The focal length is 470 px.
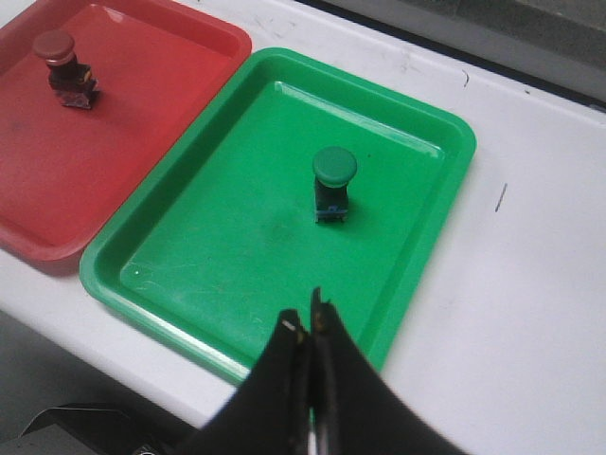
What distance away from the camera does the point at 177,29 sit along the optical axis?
1.836 ft

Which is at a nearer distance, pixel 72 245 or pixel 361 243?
pixel 72 245

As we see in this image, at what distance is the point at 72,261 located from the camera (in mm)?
403

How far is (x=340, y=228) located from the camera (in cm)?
44.4

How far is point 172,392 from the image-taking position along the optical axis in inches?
14.43

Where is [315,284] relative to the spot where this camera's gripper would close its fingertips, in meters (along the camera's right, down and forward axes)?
(0.011, 0.029, 0.298)

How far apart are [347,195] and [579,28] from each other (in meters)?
0.284

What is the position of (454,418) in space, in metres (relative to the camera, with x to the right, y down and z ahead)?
(0.121, 0.157, 0.366)

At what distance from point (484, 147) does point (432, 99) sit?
0.082m

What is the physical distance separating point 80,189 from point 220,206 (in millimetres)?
136

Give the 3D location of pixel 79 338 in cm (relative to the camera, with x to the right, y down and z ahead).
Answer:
(-18.0, 10.0, 38.3)

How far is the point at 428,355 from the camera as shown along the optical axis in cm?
38.8

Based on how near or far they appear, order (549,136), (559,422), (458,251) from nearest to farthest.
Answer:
(559,422) → (458,251) → (549,136)

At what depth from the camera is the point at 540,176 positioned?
484 millimetres

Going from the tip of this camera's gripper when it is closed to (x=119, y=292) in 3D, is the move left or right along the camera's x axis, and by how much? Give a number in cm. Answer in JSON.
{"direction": "left", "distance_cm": 15.0}

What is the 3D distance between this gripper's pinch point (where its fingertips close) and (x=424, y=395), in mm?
296

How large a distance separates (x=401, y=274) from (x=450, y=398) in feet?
0.340

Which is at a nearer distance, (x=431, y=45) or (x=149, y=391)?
(x=149, y=391)

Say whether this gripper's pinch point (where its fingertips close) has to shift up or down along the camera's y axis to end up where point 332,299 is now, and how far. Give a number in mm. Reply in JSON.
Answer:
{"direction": "down", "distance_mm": 40}

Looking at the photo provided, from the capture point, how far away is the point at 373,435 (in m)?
0.064

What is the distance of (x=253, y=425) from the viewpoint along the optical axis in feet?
0.222

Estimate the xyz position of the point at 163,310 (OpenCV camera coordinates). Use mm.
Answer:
(-116, 79, 395)

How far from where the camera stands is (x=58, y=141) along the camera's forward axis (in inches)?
18.94

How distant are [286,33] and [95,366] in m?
0.426

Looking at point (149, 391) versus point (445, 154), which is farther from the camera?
point (445, 154)

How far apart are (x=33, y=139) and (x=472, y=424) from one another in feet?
1.593

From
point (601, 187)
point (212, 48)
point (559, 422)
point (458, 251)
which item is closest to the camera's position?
point (559, 422)
